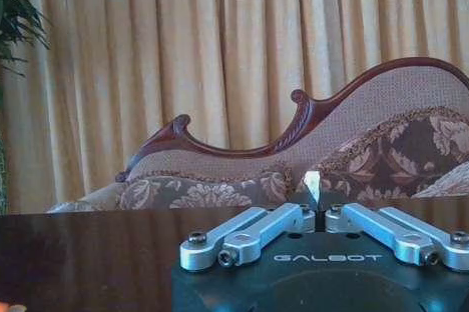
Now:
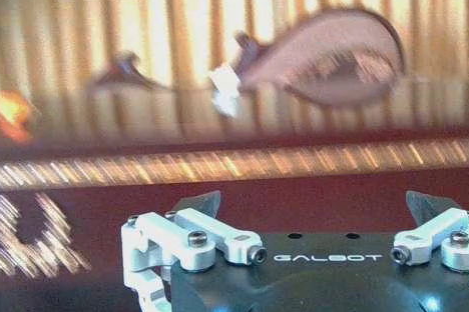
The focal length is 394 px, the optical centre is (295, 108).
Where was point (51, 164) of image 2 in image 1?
out of view
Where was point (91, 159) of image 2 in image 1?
out of view
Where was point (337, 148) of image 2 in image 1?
out of view
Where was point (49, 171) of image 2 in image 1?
out of view
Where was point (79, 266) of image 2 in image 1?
out of view
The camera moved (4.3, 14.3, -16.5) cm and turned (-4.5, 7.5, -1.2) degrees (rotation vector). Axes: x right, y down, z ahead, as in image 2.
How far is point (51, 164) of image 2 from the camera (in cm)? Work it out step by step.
In image 1: out of view, so can't triangulate
Depth ≈ 37.7 cm
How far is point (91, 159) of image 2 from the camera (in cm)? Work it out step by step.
In image 1: out of view, so can't triangulate
Depth ≈ 37.5 cm
